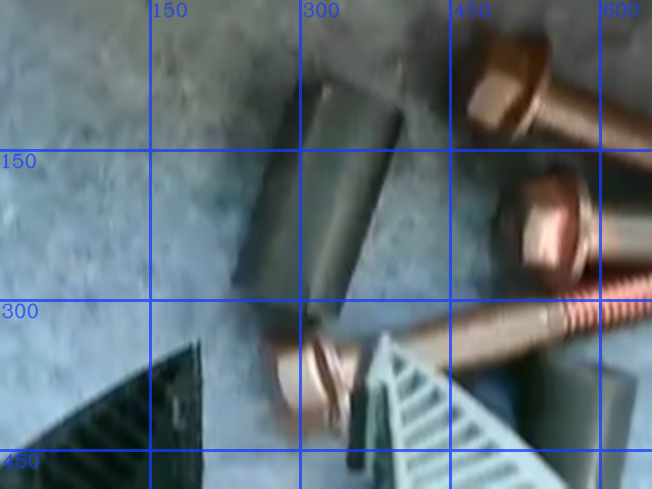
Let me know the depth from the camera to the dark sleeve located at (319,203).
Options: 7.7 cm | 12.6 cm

12.6 cm

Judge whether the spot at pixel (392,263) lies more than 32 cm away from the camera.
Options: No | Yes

No

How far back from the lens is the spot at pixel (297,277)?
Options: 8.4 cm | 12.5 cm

12.5 cm

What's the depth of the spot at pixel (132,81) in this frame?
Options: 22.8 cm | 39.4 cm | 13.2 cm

13.2 cm

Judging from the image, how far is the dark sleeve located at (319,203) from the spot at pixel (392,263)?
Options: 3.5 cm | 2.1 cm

2.1 cm

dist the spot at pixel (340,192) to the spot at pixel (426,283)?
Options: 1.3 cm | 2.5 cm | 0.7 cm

2.5 cm

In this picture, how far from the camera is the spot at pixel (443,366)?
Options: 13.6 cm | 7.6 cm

13.6 cm

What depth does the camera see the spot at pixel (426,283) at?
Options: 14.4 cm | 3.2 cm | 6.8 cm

14.4 cm

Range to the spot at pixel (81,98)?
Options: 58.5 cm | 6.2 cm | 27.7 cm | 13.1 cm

13.1 cm

